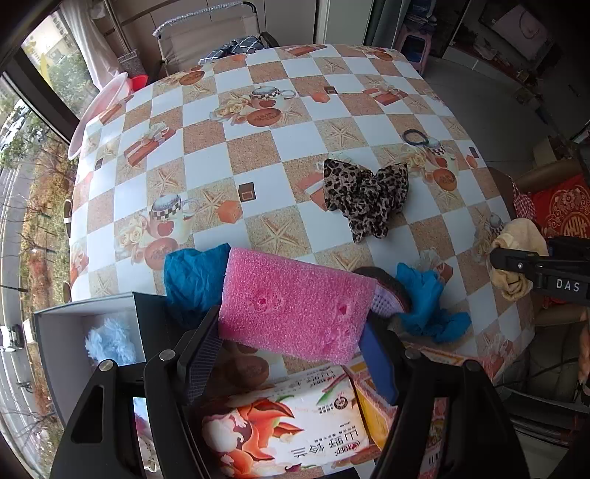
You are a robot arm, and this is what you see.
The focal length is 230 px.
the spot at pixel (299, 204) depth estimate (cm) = 26.6
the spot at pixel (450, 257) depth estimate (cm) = 25.4
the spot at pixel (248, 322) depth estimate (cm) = 9.9
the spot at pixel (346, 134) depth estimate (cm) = 29.2
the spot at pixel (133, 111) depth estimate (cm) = 30.4
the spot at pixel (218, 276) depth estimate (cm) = 19.9
